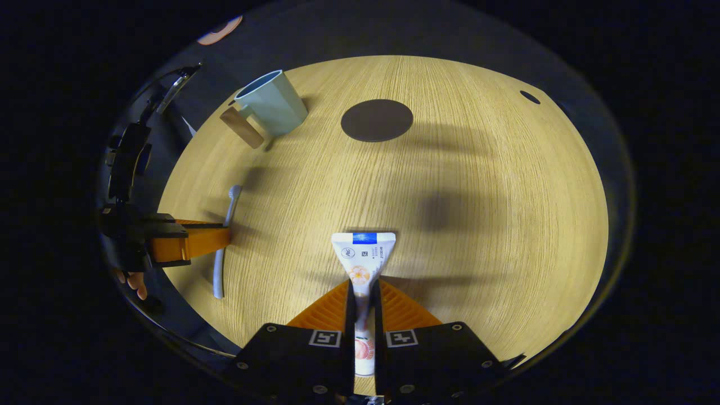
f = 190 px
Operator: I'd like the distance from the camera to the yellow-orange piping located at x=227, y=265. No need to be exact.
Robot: This photo doesn't show any yellow-orange piping.
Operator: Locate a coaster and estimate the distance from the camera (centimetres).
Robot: x=377, y=120, 19 cm
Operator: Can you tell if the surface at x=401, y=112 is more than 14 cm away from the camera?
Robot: yes
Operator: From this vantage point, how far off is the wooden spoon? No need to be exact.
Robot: I don't see the wooden spoon anywhere in the frame.
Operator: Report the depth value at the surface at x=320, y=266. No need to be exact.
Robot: 14 cm, roughly.
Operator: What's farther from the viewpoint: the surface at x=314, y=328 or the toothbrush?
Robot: It's the toothbrush.
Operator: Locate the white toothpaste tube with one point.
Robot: x=362, y=256
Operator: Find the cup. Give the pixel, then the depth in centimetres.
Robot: x=271, y=103, 16 cm
